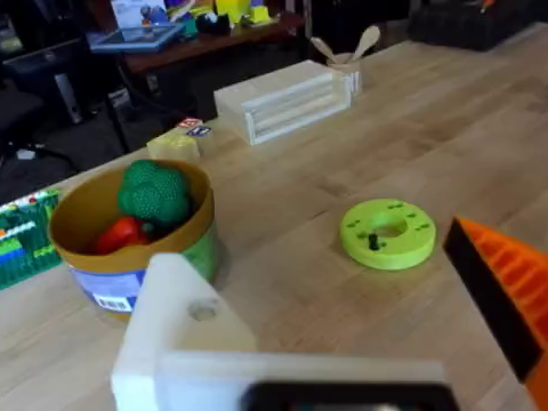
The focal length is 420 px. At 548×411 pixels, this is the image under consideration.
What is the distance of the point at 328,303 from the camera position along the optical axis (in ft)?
1.22

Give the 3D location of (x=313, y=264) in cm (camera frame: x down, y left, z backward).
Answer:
(5.8, -3.9, -41.3)

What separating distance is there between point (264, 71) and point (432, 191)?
3168mm

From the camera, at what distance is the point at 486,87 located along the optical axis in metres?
0.69

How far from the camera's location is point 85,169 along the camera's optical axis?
2.64 meters

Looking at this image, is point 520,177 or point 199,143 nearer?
point 520,177

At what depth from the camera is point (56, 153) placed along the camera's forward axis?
270.6 centimetres

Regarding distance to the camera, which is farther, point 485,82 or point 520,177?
point 485,82

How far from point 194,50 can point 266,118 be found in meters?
1.04

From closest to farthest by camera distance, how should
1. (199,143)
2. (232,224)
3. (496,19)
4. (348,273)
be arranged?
(348,273)
(232,224)
(199,143)
(496,19)

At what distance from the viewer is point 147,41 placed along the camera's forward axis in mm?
1520

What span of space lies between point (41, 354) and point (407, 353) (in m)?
0.31

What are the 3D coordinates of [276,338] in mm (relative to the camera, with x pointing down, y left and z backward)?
(112, -2, -348)

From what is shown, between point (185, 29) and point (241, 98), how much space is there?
45.48 inches

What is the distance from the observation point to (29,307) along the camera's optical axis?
1.336ft

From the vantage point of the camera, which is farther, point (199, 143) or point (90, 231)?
point (199, 143)

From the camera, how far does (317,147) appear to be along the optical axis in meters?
0.60

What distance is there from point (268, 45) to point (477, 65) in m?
3.51

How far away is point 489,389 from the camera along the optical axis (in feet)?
0.97

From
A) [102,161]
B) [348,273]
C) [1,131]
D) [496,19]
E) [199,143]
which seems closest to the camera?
[348,273]

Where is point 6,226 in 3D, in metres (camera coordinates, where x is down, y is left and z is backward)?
(0.027, 0.340, -0.513)

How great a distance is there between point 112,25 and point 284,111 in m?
1.79

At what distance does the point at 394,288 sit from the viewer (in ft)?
1.24
